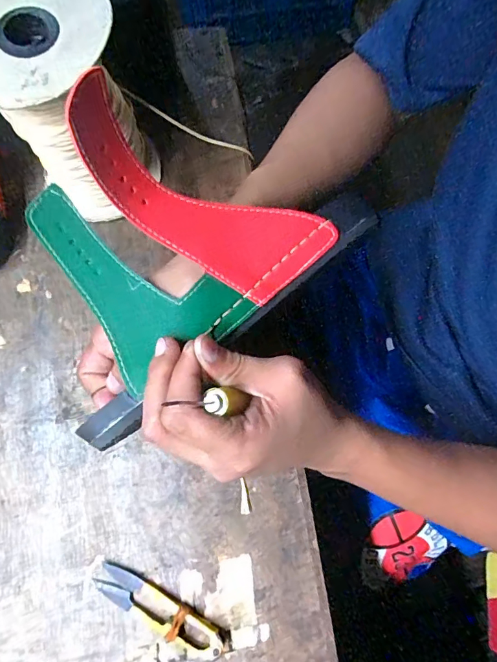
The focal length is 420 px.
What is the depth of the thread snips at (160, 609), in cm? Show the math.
Endpoints: (101, 566), (226, 649)
True size ≈ 10.6 cm
Apparent size = √((226 − 101)² + (649 − 566)²) = 150 px
Depth = focal length × true size ÷ apparent size = 420 × 10.6 ÷ 150 = 29.7 cm
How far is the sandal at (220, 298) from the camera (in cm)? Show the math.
Endpoints: (81, 437), (357, 198)
True size ≈ 20.1 cm
Apparent size = √((357 − 81)² + (437 − 198)²) = 365 px
Depth = focal length × true size ÷ apparent size = 420 × 20.1 ÷ 365 = 23.1 cm
